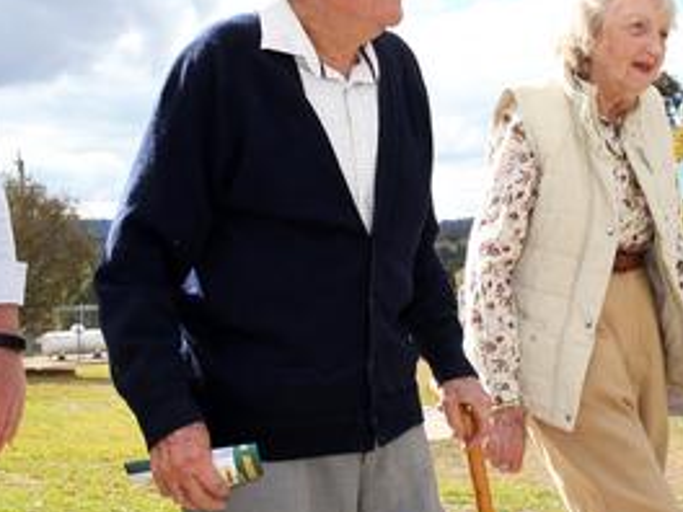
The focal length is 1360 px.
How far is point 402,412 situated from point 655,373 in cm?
129

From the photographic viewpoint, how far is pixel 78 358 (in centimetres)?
4296

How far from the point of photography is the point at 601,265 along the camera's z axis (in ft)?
11.9

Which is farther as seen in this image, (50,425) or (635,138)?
(50,425)

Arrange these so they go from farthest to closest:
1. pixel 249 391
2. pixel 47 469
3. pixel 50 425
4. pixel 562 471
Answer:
pixel 50 425 > pixel 47 469 > pixel 562 471 > pixel 249 391

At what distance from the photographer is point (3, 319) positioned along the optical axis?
10.5 ft

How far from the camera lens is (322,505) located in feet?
8.40

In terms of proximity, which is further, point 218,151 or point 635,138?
point 635,138

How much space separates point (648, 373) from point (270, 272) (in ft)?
5.12

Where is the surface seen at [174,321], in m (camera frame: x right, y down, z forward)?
(-0.31, 0.12, 2.53)

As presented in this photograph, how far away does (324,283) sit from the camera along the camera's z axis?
101 inches

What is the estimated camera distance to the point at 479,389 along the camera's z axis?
305 centimetres

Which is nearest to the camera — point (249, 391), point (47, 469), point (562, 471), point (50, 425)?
point (249, 391)

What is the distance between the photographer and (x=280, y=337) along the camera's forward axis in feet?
8.29

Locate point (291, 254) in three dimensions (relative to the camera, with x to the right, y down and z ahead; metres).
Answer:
(-0.10, 0.00, 2.57)

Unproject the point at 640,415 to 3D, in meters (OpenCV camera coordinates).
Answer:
(0.82, 0.44, 3.73)

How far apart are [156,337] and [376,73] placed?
753 millimetres

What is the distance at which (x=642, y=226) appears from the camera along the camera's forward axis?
377cm

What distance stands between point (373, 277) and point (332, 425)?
295 millimetres

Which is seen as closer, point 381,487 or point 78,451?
point 381,487

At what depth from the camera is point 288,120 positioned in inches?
102

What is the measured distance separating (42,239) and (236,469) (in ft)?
106

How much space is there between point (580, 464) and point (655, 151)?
0.93 metres
